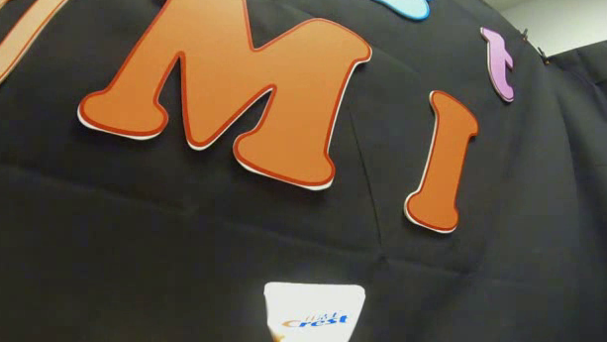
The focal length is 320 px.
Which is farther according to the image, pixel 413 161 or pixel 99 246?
pixel 413 161

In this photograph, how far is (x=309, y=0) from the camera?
50.9cm

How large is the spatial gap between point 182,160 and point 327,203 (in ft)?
0.737

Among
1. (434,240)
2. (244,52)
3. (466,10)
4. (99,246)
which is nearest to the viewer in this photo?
(99,246)

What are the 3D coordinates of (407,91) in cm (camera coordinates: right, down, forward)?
(20.3, -18.7, 59.7)

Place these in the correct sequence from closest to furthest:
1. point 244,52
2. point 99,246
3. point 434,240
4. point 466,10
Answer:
point 99,246
point 244,52
point 434,240
point 466,10

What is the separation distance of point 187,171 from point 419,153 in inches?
16.98

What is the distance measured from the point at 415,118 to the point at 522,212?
0.386 meters

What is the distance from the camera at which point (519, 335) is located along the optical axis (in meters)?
0.562

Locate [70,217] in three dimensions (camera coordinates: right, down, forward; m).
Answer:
(-0.276, 0.046, 0.300)

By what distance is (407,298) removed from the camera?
54.6 cm

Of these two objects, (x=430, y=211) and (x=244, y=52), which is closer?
(x=244, y=52)

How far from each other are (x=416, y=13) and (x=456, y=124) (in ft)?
1.038

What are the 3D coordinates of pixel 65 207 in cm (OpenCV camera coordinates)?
(-28.2, 3.3, 29.9)

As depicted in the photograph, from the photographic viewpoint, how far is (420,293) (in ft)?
1.827

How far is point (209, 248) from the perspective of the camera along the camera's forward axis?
1.240ft

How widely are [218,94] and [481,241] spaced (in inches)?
24.29

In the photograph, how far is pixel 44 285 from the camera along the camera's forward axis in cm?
26.7

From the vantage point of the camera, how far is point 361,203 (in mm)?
514

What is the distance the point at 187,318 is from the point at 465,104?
747mm

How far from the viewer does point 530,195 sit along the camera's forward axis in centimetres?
66.1

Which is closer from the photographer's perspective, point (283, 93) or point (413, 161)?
point (283, 93)

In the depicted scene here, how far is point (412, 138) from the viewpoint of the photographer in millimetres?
593
